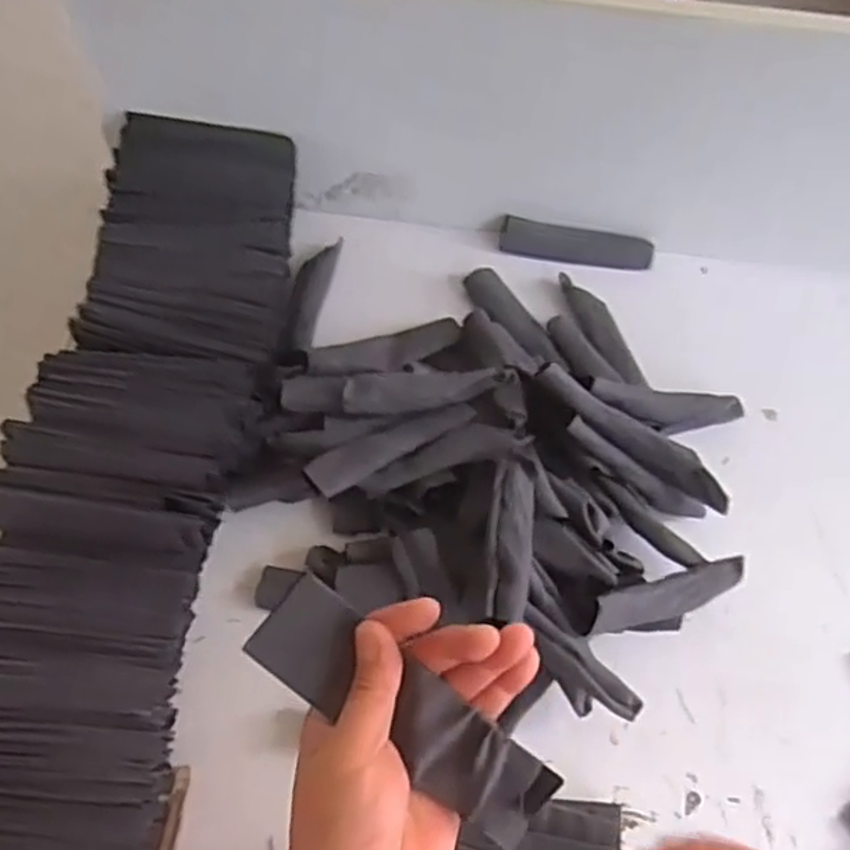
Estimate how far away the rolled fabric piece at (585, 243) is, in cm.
85.0
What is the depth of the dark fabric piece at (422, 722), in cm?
37.0
